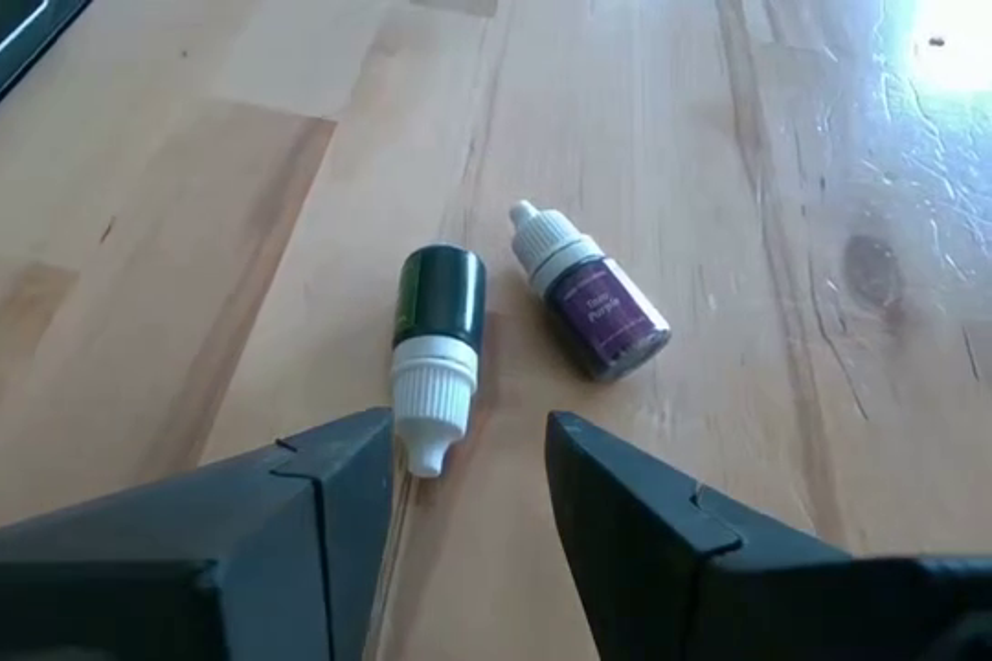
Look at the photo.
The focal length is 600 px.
Question: Is it false or true that the green bottle seen at (438, 329) lies on the side of the dark maroon bottle seen at (597, 305) opposite the right? Answer in JSON.
Answer: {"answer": "true"}

Question: Suppose the picture is mirrored left-to-right. Is the green bottle seen at (438, 329) then to the left or right of the dark maroon bottle seen at (597, 305)? Answer in JSON.
Answer: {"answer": "right"}

